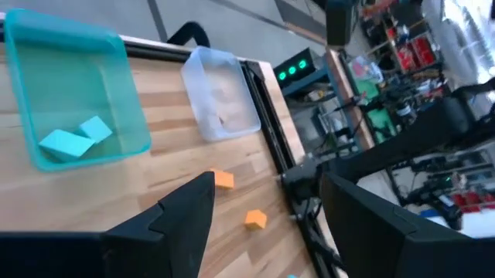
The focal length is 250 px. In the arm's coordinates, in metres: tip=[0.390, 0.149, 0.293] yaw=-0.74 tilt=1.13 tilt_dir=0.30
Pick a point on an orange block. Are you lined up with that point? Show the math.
Orange block: pixel (255, 222)
Spot straight below the gripper: (67, 251)
Offset right in the picture ≈ 0.294 m
Offset up in the picture ≈ 0.078 m
Picture right, in the arm's axes = (cos(yaw), sin(yaw)) = (cos(-0.74), sin(-0.74)) = (0.738, -0.674)
Picture up, in the arm's axes = (-sin(yaw), cos(yaw)) = (0.674, 0.738)
Move = offset right × picture right + offset up × picture up = 0.294 × (0.738, -0.674) + 0.078 × (0.674, 0.738) = (0.270, -0.141) m
Goal = tip + move = (0.390, 0.149) + (0.270, -0.141) = (0.660, 0.008) m
Distance to move = √(0.270² + (-0.141)²) = 0.305 m
Lined up (within 0.02 m)? 0.305 ≥ 0.02, so no
